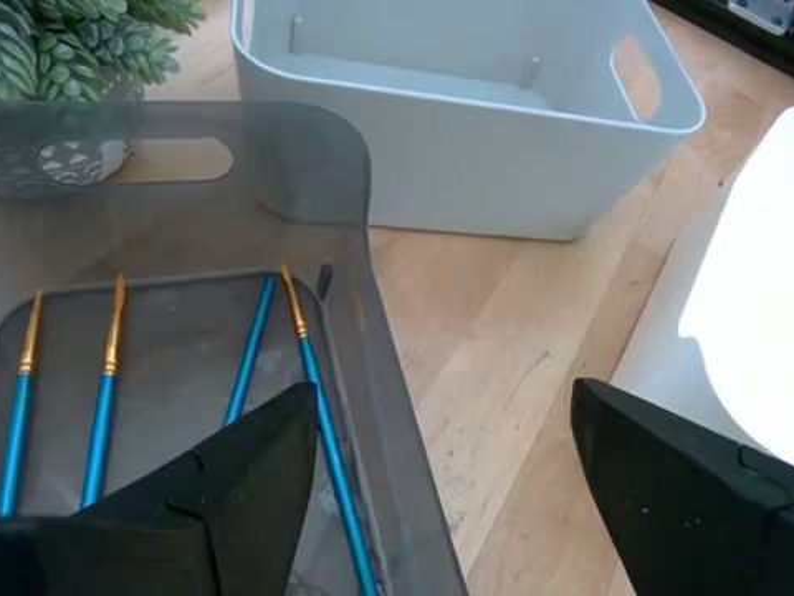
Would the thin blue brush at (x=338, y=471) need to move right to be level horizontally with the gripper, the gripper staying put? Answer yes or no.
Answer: Yes.
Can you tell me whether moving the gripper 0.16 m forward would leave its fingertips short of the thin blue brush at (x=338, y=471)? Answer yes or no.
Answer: No.
